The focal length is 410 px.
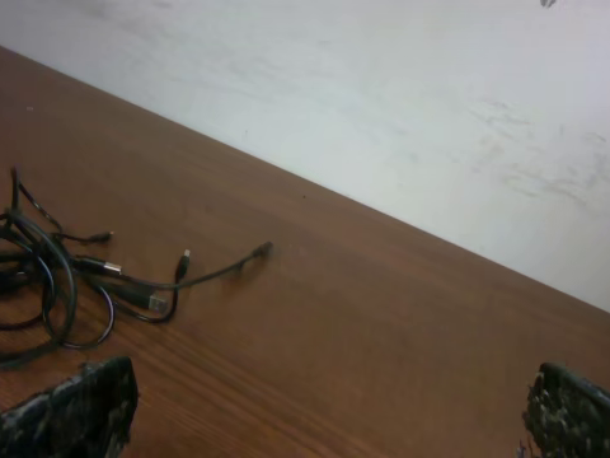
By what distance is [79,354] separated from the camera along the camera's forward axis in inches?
11.47

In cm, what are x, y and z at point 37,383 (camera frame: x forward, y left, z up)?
(26.7, 16.4, -9.5)

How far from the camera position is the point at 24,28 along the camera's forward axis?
2.577ft

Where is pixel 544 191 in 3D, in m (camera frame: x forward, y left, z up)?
(0.539, -0.329, 0.052)

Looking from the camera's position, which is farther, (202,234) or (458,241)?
(458,241)

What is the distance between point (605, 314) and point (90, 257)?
64.3 centimetres

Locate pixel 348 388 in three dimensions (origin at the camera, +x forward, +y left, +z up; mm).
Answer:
(322, -35, -125)

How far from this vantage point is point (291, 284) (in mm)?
419

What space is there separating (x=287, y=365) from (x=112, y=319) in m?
0.14

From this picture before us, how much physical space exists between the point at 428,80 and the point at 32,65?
2.301 ft

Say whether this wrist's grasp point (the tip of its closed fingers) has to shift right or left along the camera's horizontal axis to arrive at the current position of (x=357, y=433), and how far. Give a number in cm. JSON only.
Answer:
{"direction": "right", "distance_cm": 3.0}

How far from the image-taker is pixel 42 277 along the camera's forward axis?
0.33m

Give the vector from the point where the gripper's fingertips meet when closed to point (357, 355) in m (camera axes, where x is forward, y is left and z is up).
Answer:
(0.262, -0.039, -0.075)

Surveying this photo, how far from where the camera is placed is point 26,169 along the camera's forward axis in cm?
47.2

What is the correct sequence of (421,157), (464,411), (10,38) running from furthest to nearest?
(10,38)
(421,157)
(464,411)

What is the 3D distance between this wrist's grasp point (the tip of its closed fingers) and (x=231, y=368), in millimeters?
236

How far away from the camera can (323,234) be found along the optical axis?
52.8 cm

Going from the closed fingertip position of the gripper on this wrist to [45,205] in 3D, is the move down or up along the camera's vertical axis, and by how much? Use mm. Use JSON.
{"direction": "up", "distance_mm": 58}

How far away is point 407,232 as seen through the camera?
606 mm

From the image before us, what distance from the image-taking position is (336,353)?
353mm

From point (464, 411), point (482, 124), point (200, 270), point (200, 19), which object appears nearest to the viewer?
point (464, 411)

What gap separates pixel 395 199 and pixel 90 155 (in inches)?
16.56

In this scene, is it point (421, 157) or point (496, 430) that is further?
point (421, 157)

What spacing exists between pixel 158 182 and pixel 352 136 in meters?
0.28

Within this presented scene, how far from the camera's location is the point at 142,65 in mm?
716

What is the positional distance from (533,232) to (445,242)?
0.405 feet

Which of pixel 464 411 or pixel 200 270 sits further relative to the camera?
pixel 200 270
